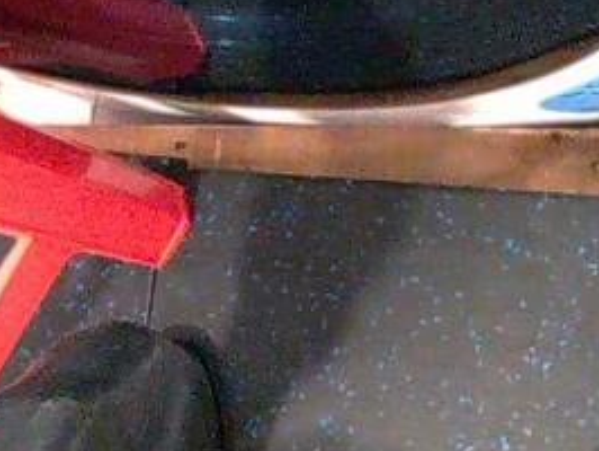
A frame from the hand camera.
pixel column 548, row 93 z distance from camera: 556 mm.
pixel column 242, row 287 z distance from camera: 655 mm.
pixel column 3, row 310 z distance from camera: 550 mm.
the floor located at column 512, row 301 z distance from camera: 601 mm.
